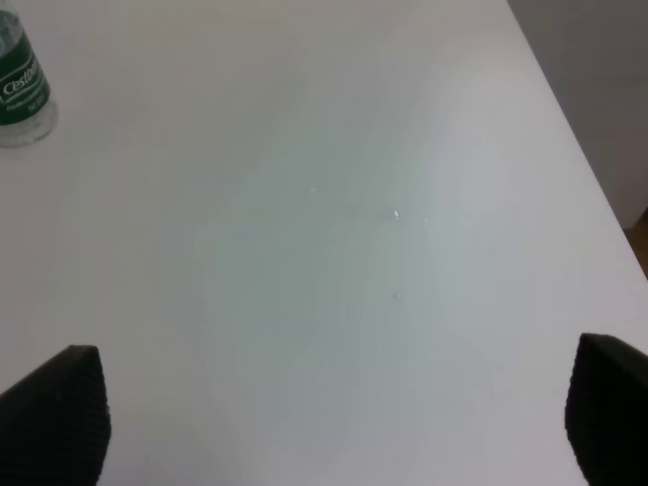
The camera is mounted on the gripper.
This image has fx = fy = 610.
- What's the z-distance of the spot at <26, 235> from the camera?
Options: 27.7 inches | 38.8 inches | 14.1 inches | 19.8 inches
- 14.1 inches
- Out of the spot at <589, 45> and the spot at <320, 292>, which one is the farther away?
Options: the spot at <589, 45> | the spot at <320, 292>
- the spot at <589, 45>
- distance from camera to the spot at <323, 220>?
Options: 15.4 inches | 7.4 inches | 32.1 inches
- 15.4 inches
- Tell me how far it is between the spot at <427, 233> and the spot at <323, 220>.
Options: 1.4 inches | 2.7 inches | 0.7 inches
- 2.7 inches
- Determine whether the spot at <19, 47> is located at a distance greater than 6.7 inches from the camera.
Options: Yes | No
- Yes
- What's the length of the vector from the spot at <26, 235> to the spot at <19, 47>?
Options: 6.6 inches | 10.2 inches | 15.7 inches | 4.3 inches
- 4.3 inches
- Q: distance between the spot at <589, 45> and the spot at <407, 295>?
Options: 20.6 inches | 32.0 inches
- 20.6 inches
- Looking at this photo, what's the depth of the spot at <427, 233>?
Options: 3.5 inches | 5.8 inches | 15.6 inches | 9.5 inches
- 15.6 inches
